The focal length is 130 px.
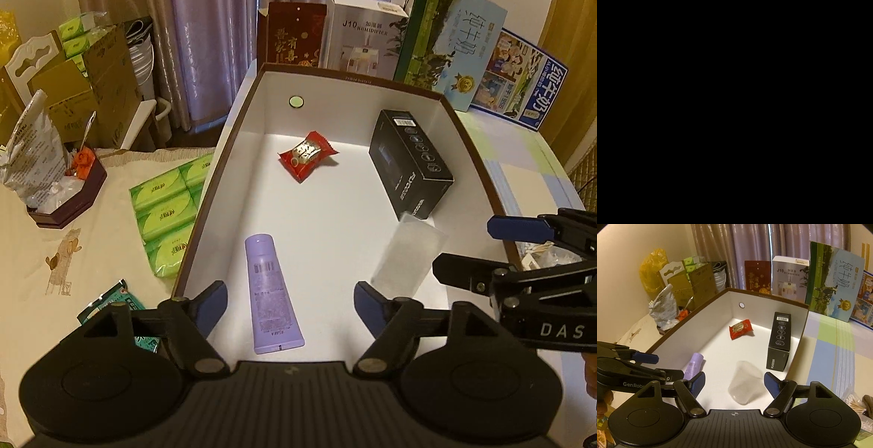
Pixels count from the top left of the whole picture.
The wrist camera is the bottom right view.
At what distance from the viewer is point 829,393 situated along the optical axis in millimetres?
63

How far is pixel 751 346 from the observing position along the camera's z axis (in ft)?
1.155

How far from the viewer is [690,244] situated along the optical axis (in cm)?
133.5

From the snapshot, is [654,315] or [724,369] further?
[654,315]

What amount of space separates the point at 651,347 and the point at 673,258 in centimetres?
164.3

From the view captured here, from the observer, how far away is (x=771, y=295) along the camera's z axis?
310mm

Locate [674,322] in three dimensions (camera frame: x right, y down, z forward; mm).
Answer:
(-462, -160, 903)

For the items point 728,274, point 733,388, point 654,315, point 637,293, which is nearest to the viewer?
point 733,388

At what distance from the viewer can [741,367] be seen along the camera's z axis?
1.017ft

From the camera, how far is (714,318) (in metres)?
0.371

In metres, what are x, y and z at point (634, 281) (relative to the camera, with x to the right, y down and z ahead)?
(-1.103, -0.672, 0.969)

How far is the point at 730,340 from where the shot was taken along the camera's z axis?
0.377 m

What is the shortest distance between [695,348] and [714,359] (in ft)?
0.204

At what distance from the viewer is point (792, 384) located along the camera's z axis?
0.275 feet

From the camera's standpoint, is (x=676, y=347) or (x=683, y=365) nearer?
(x=676, y=347)

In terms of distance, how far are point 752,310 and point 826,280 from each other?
287 millimetres

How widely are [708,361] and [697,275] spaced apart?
923 millimetres

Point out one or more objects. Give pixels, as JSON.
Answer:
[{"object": "clear plastic cup", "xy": [745, 383]}]
